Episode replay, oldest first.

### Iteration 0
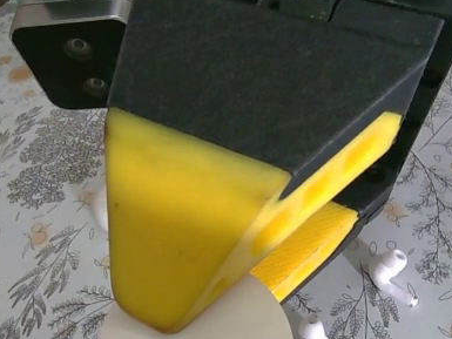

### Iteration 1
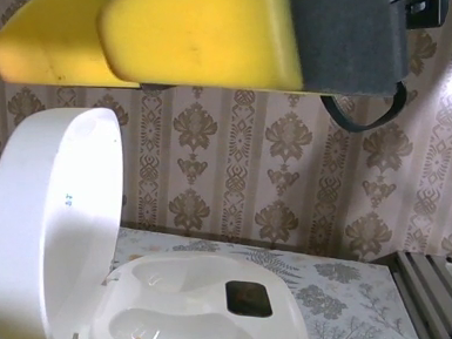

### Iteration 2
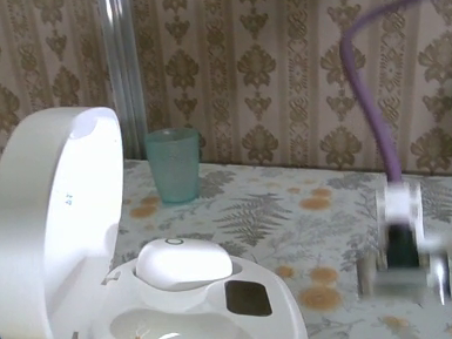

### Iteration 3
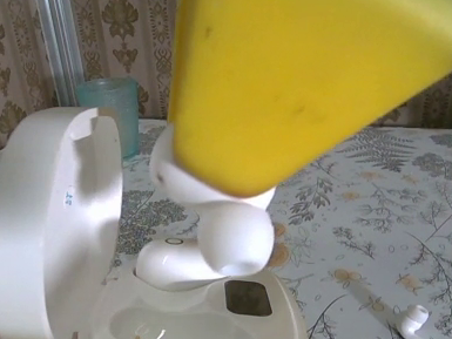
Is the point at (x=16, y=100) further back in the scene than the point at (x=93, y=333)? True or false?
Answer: True.
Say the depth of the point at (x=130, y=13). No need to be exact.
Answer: Around 77 centimeters.
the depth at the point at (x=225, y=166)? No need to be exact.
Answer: Around 6 centimeters.
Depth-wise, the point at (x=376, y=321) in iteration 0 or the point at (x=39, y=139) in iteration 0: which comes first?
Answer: The point at (x=376, y=321) in iteration 0.
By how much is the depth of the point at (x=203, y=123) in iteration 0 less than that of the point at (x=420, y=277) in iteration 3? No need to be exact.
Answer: 28 centimeters.
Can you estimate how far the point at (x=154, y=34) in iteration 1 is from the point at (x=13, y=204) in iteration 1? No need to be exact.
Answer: Around 4 centimeters.
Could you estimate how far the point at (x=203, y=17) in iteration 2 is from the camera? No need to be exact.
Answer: Around 80 centimeters.
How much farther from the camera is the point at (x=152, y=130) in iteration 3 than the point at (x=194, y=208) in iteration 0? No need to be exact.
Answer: 64 centimeters.
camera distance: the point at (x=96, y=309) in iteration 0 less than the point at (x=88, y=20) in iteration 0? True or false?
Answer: False.
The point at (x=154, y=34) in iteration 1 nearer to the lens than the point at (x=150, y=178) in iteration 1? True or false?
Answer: True.
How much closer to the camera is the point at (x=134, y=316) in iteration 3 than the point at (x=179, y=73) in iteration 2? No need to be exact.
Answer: 78 centimeters.
